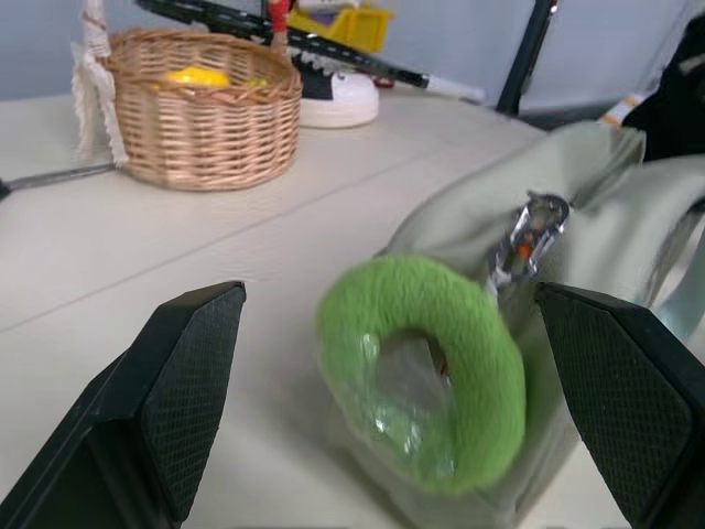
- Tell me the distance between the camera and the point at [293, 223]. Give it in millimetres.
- 402 mm
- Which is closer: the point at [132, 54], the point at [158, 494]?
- the point at [158, 494]
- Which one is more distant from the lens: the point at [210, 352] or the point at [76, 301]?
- the point at [76, 301]
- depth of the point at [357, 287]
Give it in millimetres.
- 145 mm
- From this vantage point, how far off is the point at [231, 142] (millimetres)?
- 397 mm
